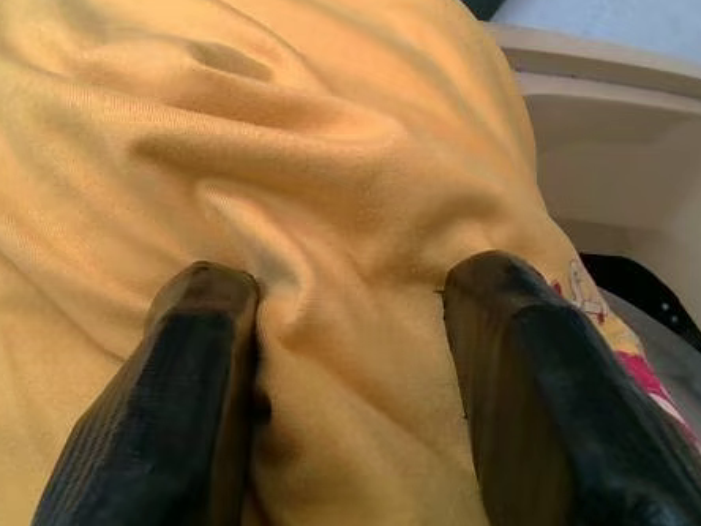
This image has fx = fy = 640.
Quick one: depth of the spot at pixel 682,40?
22.8in

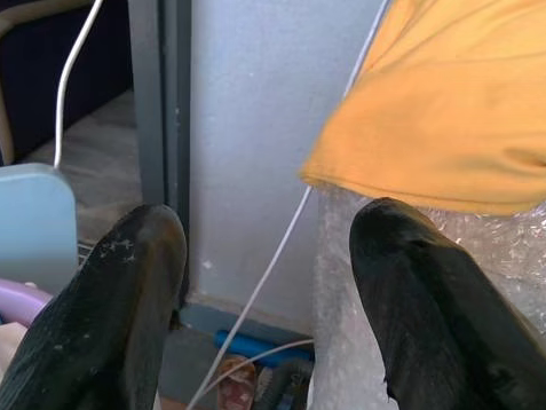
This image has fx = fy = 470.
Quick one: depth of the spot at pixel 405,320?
3.1in

